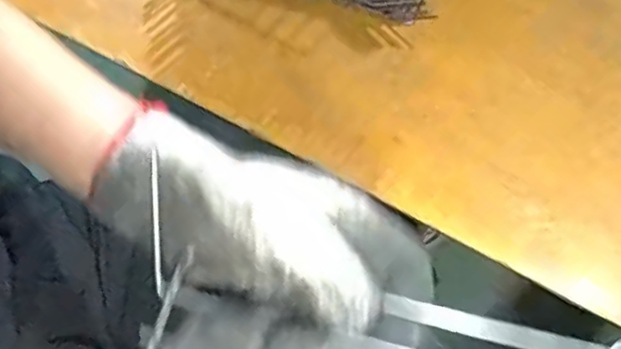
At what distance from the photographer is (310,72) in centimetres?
59.8

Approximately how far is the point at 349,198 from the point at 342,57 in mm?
357

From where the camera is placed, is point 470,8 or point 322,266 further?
point 470,8

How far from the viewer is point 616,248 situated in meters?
0.52

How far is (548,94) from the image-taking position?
58.7 centimetres

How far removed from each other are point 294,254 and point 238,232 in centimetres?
2.3

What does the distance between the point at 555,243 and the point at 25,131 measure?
0.40m

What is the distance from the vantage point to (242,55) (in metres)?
0.60

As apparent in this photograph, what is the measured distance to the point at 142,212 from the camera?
0.928ft

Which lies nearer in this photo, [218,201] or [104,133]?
[218,201]

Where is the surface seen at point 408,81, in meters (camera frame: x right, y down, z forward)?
(0.087, -0.080, 0.596)

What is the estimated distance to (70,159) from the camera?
29.7 centimetres

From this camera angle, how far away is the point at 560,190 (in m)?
0.54

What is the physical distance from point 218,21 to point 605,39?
0.36m

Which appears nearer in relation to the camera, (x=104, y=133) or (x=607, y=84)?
(x=104, y=133)

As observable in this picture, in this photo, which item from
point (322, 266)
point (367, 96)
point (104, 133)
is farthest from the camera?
point (367, 96)

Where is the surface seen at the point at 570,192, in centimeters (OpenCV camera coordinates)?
(21.4, 1.6, 54.2)

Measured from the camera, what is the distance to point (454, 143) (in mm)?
564

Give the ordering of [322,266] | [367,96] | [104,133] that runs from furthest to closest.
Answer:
[367,96]
[104,133]
[322,266]

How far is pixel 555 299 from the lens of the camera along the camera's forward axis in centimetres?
50.2

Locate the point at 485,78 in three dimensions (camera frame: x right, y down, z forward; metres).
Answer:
(0.155, -0.083, 0.596)

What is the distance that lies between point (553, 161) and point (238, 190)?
381 millimetres

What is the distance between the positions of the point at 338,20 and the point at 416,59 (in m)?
0.08
